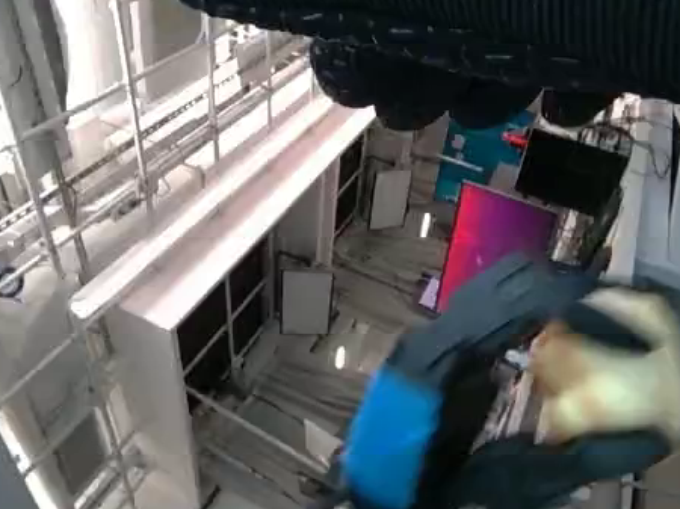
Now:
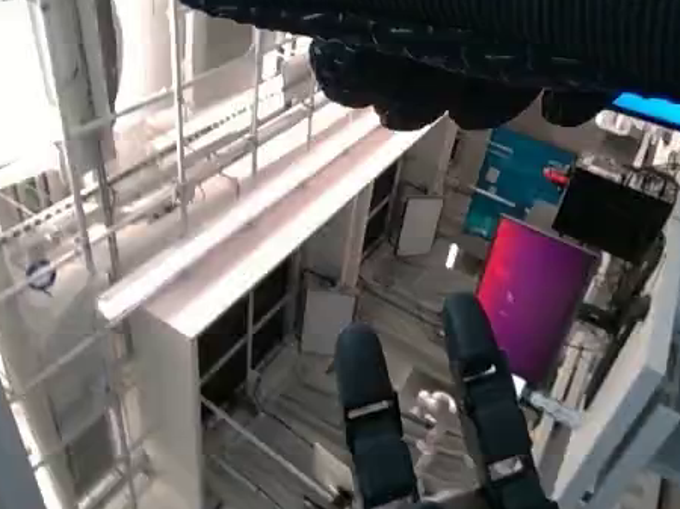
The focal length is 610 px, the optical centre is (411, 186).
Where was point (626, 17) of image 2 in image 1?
on the gripper
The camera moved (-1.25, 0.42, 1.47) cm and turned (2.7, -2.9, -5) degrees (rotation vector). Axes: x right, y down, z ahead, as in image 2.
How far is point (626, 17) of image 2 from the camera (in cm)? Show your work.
Match in image 1: it moves with the camera, so can't triangulate
Depth by eye ~ 5.8 cm
